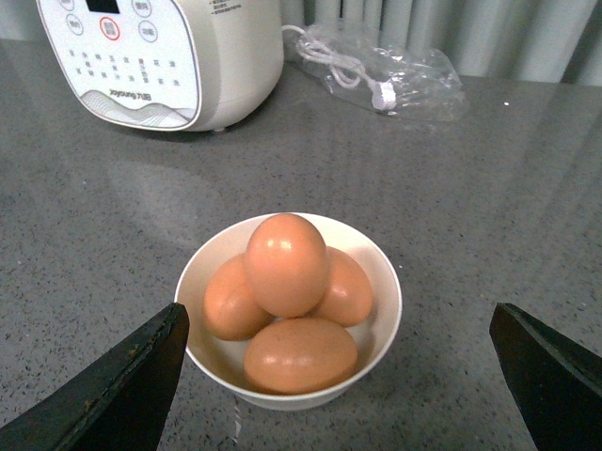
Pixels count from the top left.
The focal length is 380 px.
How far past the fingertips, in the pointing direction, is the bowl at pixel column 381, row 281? 9.1 cm along the approach axis.
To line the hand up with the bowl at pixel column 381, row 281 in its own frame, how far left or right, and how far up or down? It's 3.6 cm to the right and 6.0 cm down in the gripper's frame.
